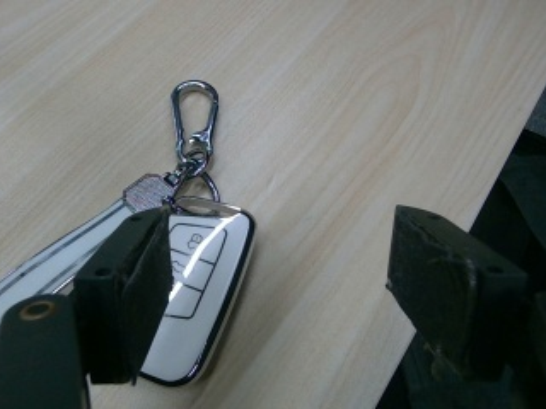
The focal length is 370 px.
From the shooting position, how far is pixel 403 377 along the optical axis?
156 mm

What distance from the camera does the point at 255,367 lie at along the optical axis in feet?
0.440

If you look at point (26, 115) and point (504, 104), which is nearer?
point (26, 115)

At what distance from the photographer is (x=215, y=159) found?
0.164 metres

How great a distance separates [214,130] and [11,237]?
9.5 cm

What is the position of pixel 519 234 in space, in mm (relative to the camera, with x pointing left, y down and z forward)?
(-173, 21, 268)

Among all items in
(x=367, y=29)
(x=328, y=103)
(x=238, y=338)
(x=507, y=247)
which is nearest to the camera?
(x=238, y=338)

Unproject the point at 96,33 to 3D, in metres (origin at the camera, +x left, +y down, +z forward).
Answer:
(0.091, -0.088, 0.185)

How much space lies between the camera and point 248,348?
0.136m

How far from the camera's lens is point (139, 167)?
0.159m

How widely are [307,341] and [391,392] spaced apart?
4.0cm

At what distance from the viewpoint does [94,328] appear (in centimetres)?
6.6

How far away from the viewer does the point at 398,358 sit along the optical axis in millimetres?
141

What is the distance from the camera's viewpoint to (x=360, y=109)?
18.2 cm

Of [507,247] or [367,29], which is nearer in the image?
[367,29]

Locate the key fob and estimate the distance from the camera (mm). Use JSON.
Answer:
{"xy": [202, 282], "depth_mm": 129}

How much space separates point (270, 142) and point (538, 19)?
17.6 centimetres

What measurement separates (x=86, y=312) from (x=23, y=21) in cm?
19.0

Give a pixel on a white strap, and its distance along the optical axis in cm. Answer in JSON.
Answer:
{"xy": [36, 266], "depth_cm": 12.2}
